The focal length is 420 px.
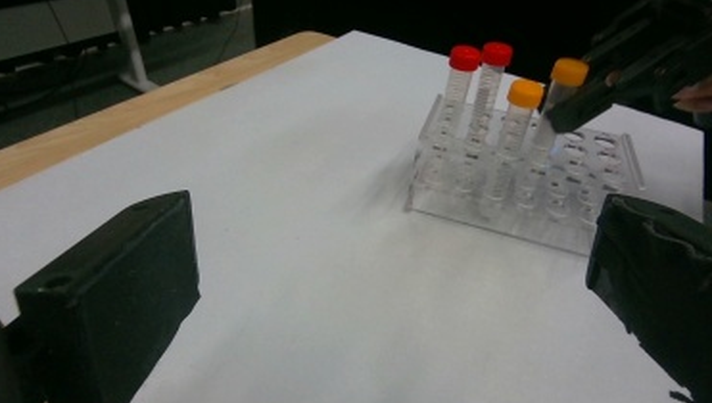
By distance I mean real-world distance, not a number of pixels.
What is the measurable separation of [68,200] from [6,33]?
4.794ft

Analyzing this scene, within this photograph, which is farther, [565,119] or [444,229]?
[444,229]

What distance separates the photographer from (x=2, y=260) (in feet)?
0.939

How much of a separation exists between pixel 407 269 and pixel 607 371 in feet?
0.446

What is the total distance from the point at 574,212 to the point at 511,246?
0.053 metres

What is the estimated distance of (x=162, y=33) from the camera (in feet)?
7.343

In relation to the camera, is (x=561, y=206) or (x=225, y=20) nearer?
(x=561, y=206)

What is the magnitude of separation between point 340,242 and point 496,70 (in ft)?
0.572

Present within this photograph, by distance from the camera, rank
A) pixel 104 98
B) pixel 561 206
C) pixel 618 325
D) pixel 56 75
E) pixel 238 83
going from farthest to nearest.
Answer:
pixel 56 75 → pixel 104 98 → pixel 238 83 → pixel 561 206 → pixel 618 325

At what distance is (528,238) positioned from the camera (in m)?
0.330

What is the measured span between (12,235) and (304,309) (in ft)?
0.746

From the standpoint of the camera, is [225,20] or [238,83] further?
[225,20]

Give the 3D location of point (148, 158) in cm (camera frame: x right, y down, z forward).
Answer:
(-19.3, -4.0, 38.5)

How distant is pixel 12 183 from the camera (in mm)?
374

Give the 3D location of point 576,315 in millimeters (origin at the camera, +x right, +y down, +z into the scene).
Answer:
(149, 77, 281)

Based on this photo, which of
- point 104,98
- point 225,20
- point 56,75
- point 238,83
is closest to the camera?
point 238,83

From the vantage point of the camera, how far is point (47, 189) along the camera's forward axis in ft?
1.129

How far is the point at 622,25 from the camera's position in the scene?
29.8 cm

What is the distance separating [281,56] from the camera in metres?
0.629

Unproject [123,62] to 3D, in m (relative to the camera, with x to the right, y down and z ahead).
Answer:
(-1.102, -0.661, 1.949)

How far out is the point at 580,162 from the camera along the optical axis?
11.92 inches

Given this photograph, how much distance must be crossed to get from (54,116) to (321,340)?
1.773 meters

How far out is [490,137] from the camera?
12.64 inches
